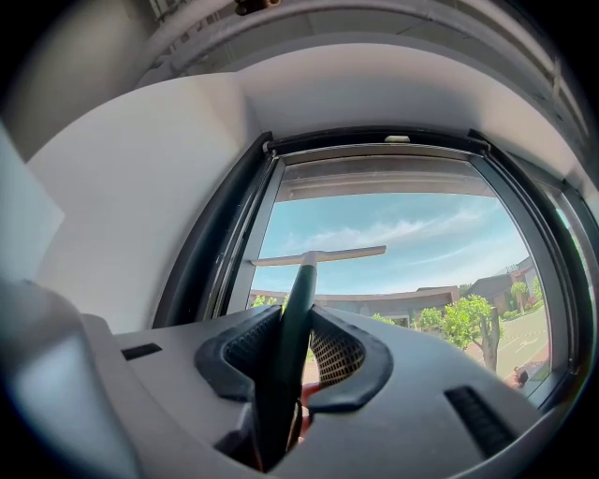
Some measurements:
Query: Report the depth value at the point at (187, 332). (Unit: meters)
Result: About 0.050 meters.
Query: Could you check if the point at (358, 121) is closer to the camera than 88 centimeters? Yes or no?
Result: Yes
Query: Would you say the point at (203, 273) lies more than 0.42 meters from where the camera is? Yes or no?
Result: No
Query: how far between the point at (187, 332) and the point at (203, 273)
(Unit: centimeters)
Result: Estimated: 18.0 centimeters.
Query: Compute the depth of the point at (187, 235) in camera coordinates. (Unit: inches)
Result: Close to 8.7 inches.
